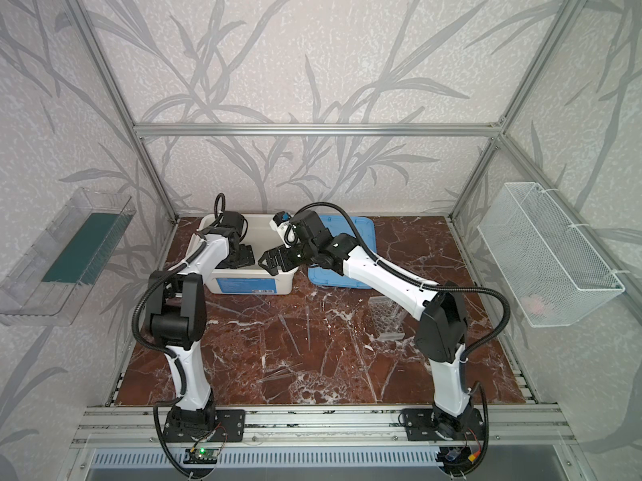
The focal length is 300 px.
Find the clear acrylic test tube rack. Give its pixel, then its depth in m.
(381, 308), 0.940 m
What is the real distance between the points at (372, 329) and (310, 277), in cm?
26.5
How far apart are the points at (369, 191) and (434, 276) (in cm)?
41.2
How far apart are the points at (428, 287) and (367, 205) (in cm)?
78.2
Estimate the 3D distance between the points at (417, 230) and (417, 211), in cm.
12.7
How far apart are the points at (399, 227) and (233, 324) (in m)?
0.747
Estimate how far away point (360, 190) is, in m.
1.195
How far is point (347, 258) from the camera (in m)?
0.597
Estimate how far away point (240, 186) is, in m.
1.174
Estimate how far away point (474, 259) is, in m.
1.157
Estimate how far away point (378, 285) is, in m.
0.574
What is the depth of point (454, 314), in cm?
54.6
